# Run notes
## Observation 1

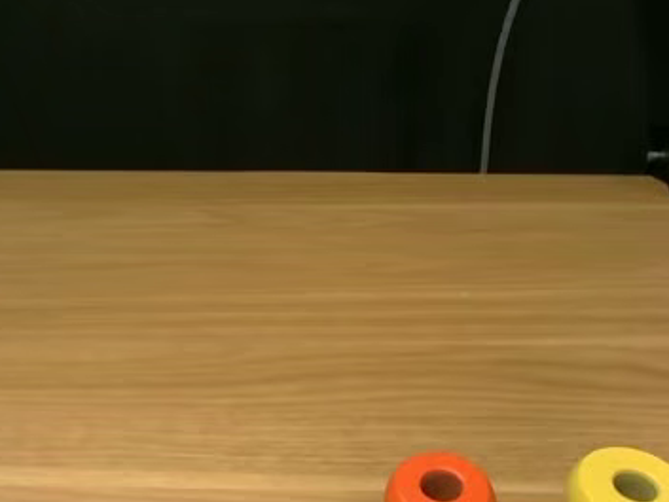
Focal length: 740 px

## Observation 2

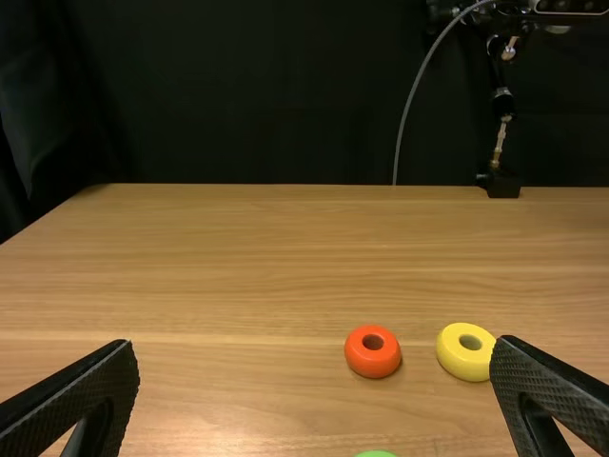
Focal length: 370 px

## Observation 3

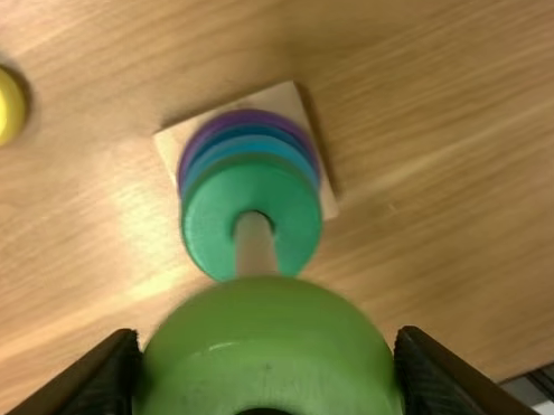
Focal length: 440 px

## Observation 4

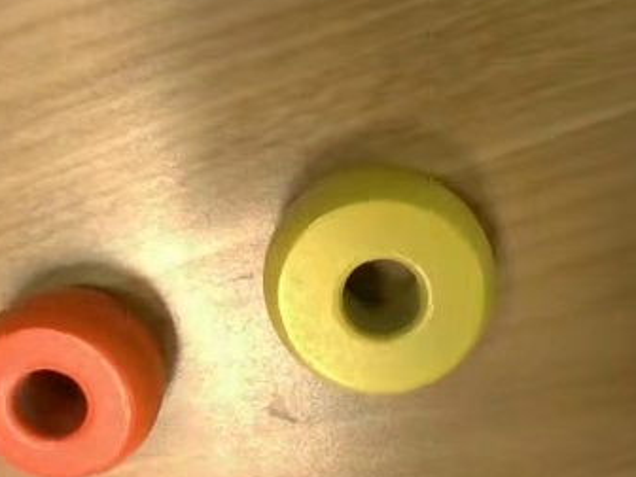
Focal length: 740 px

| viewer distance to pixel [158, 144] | 16 centimetres |
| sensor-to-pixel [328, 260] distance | 15 centimetres |
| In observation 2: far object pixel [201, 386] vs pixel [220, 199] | pixel [220, 199] |
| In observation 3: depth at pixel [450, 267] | 30 centimetres |
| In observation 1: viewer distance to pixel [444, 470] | 30 centimetres |
